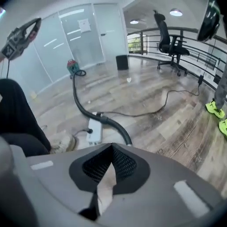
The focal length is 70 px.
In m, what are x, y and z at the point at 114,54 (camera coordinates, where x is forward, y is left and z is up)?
(2.113, -0.035, 2.310)

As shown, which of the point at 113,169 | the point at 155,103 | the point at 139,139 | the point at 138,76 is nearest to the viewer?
the point at 113,169

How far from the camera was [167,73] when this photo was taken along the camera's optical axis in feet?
2.657

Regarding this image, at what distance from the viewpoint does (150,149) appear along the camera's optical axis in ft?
1.021

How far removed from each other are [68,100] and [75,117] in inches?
15.05

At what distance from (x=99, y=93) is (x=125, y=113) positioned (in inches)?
15.52

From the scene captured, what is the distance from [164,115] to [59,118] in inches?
37.46

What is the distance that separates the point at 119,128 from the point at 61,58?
2.826 meters

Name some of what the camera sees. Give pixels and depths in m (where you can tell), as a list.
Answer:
- office chair (170, 44)
- black bin (122, 62): 1.012 m
- railing (146, 31)

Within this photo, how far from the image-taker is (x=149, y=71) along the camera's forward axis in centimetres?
92.1

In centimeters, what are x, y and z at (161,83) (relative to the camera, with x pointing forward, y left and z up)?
(66.9, -58.6, 36.4)

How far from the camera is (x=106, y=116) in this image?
0.498 meters

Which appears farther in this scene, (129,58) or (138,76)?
(129,58)

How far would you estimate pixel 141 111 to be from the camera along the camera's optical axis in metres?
0.477

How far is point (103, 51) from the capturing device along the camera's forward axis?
1.897 m

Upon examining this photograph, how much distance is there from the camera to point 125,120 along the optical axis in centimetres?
44.9

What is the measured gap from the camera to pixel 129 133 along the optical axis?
1.286ft

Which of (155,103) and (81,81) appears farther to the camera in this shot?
(81,81)
